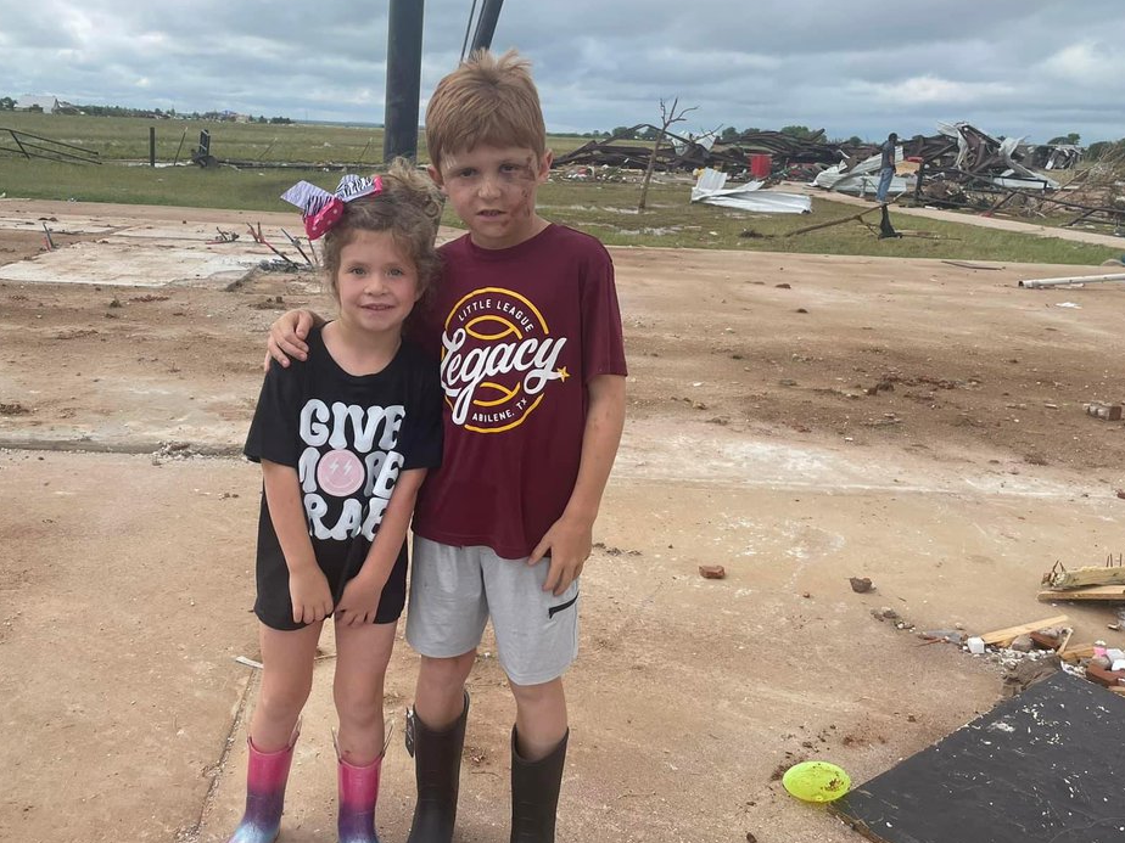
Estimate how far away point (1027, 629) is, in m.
3.305
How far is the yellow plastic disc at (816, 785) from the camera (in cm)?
244.7
